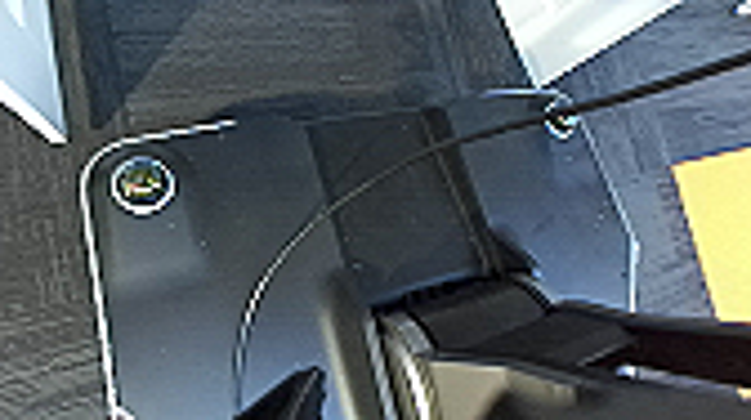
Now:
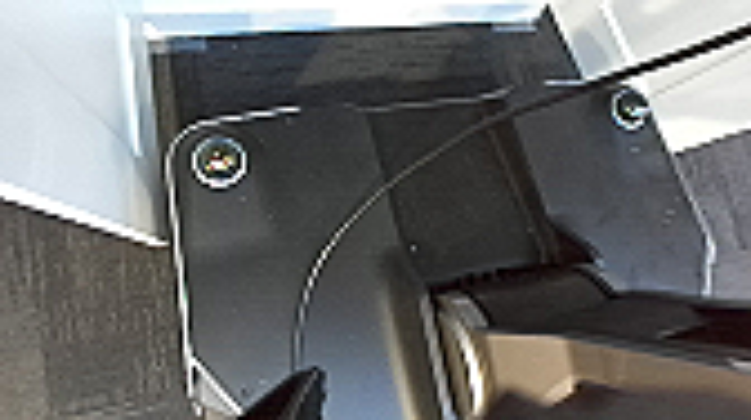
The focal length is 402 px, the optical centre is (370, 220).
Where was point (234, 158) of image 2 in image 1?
[160, 180]
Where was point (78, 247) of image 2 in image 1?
out of view
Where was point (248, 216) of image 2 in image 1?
[177, 244]
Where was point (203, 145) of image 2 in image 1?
[123, 167]
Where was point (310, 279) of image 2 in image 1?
[248, 311]
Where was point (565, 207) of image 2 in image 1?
[504, 218]
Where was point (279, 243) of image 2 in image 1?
[213, 272]
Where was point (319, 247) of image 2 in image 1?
[260, 273]
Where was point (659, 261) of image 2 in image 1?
[590, 265]
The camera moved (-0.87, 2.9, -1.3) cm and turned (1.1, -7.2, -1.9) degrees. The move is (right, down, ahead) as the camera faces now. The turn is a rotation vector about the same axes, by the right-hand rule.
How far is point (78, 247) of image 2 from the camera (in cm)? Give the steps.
Same point in image 1: out of view, so can't triangulate
Depth by eye: about 60.1 cm
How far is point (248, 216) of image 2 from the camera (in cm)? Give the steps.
Same point in image 1: (177, 244)
Lens distortion: small
With the camera's turn undone = (177, 244) rotated by (-1.1, 7.2, 1.9) degrees = (235, 245)
Parallax in y = 245 - 216 = 29 px
Pixels from centre = 245 - 220 = 25 px
Depth = (focal length * move down - pixels from centre * move ahead) / parallax = (402 * 2.9 - 25 * (-1.3)) / 29 = (1165.8 - (-32.5)) / 29 = 1198.3 / 29 = 41.3 cm
